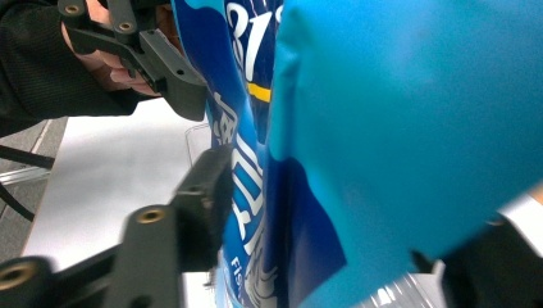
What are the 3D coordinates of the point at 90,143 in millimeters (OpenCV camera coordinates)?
(-251, -15, 385)

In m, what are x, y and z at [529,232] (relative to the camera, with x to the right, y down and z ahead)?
(0.237, 0.073, 0.254)

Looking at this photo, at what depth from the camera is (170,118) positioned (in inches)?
16.13

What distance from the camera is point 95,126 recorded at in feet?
1.350

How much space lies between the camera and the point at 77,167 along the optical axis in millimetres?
353

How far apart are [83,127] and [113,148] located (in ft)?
0.263

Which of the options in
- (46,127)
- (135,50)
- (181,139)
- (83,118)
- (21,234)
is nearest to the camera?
(135,50)

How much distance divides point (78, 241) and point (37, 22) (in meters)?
0.202

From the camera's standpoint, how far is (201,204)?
0.241ft

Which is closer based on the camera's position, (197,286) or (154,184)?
(197,286)

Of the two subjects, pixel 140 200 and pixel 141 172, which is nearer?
pixel 140 200

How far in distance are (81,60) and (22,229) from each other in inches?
45.61

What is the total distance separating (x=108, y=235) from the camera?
0.282m

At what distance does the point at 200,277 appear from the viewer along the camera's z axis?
9.69 inches

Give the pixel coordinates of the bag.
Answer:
(384, 128)

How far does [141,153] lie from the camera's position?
364 mm

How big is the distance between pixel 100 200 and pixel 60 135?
1.447 meters

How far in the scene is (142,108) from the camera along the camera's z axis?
1.423 ft
